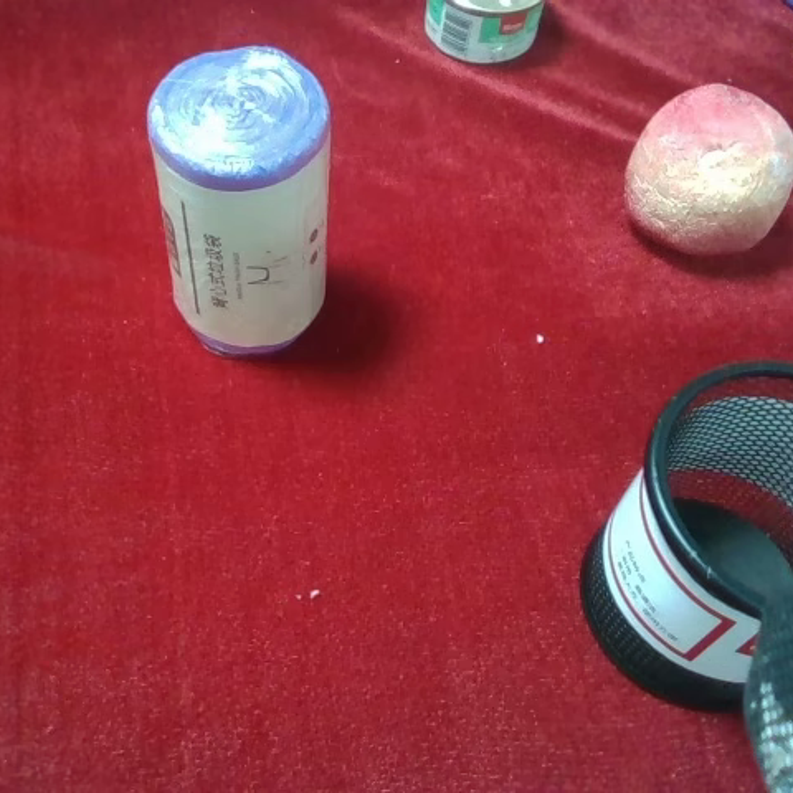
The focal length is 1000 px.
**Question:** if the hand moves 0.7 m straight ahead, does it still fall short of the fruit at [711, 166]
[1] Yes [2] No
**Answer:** [2] No

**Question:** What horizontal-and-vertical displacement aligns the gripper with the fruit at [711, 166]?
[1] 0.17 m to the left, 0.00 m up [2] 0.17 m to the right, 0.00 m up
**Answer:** [2] 0.17 m to the right, 0.00 m up

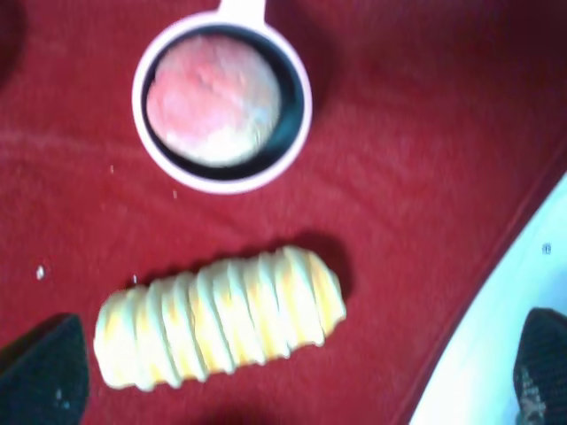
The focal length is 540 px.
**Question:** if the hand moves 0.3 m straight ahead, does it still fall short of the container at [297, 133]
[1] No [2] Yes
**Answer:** [1] No

